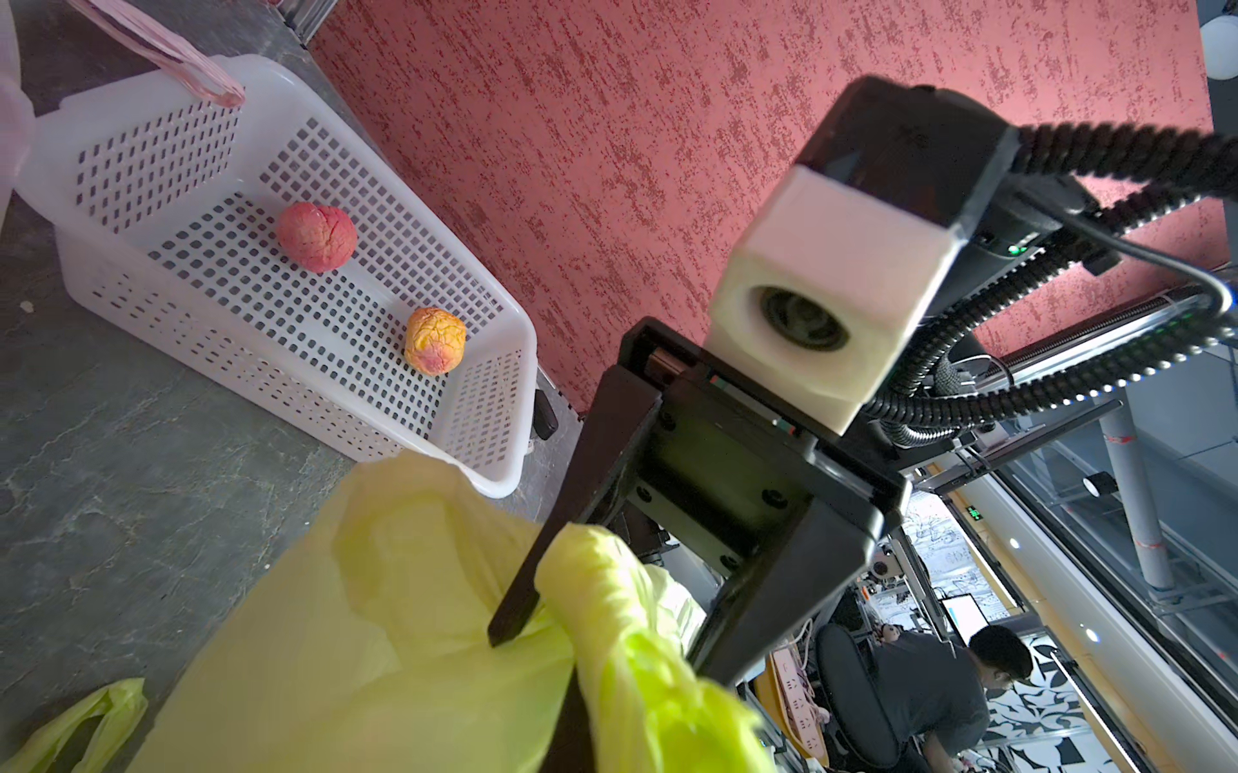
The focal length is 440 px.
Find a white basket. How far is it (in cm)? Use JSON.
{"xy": [161, 178], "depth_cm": 31.4}
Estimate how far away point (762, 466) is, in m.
0.130
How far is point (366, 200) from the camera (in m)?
0.448
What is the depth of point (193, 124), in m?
0.319
